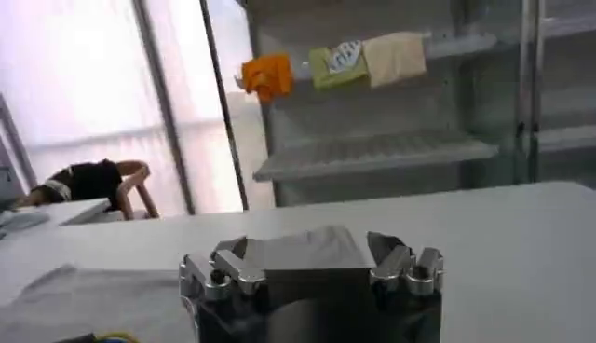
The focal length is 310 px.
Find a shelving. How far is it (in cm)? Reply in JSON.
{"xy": [367, 154], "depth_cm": 124.2}
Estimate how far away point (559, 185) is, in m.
0.564
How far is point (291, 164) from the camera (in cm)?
126.9
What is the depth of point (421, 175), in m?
1.478
